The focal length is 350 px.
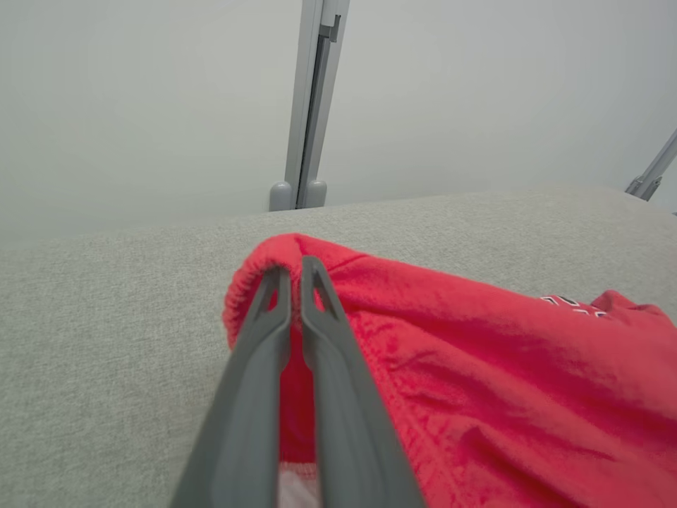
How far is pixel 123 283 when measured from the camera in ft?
0.733

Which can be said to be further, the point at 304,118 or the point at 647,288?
the point at 304,118

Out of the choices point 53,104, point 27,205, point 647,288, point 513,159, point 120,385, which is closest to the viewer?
point 120,385

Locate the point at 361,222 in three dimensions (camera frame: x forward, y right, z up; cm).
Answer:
(32.7, 2.1, 3.0)

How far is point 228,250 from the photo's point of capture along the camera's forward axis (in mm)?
268

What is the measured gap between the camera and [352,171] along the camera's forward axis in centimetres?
66.5

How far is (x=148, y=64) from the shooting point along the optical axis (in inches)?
16.40

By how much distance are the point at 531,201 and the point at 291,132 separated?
0.359 meters

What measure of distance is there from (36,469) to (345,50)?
57.0 centimetres

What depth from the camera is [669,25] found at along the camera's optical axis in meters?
0.735

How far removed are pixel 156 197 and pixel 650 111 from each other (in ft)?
3.821

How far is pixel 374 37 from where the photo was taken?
1.702 feet

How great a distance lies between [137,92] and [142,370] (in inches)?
16.26

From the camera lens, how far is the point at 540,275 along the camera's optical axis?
11.67 inches

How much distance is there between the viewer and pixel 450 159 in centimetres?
74.5

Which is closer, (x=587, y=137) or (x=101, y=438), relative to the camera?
(x=101, y=438)

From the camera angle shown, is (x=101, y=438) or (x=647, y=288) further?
(x=647, y=288)

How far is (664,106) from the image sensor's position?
90.2 centimetres

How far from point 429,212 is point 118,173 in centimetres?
44.6

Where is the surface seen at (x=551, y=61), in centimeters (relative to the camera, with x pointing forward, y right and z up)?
(68.0, 40.9, 37.0)

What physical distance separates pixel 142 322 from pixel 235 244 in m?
0.098

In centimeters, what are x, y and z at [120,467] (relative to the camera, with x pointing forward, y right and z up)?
(14.0, -9.3, -9.2)

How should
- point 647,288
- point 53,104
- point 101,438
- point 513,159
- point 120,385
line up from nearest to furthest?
point 101,438 → point 120,385 → point 647,288 → point 53,104 → point 513,159
